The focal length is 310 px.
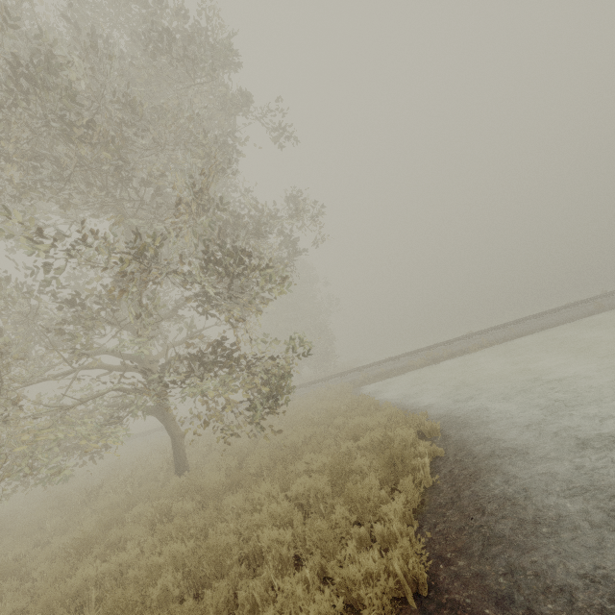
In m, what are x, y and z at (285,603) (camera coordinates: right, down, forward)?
(-0.23, 3.14, 3.26)

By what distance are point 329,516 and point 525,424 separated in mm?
5023

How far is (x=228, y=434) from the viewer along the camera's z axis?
7711 millimetres

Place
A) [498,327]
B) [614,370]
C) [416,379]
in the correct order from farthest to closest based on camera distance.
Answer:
[498,327], [416,379], [614,370]

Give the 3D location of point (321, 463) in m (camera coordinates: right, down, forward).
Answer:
(0.31, 3.48, 6.85)

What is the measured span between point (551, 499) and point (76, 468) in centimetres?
2182

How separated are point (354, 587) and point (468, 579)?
1276 millimetres

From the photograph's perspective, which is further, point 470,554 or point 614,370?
point 614,370

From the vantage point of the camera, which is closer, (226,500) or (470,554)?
(470,554)

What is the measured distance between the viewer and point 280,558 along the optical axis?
425 cm

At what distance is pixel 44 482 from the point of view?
22.7 feet

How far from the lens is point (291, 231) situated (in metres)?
13.0

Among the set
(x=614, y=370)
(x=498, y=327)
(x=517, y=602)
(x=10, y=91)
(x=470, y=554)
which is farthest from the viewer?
(x=498, y=327)

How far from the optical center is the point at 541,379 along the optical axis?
34.7 feet

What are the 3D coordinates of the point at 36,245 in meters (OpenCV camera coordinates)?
(-4.15, -0.95, 4.72)

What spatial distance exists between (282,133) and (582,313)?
79.0 ft

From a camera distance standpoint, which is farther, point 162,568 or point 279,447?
point 279,447

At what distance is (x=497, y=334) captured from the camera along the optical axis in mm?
22203

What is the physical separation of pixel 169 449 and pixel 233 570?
12.1 meters
